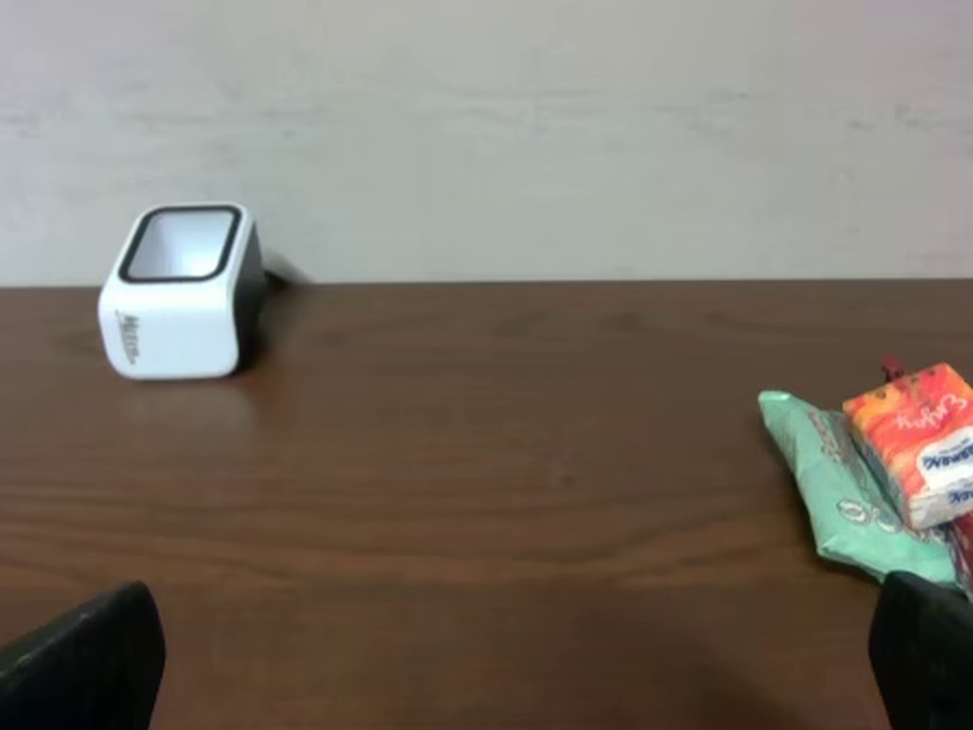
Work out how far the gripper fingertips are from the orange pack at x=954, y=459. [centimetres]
28.7 cm
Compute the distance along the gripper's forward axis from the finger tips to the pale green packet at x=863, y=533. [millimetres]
186 mm
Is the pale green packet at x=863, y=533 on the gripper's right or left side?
right
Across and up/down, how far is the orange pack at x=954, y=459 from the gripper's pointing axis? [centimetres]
right 19.4 cm / down 8.4 cm
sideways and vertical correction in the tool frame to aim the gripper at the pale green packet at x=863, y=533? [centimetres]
right 15.7 cm / down 11.7 cm
